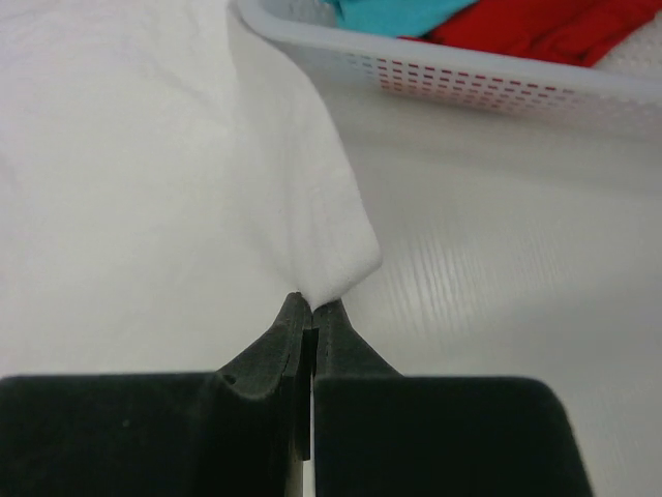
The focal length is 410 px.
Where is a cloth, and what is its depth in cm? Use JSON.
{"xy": [573, 31], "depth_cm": 30.2}
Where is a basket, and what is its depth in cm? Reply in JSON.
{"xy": [614, 97], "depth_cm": 21.9}
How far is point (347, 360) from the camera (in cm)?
8.3
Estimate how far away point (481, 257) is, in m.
0.304
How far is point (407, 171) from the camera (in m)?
0.324
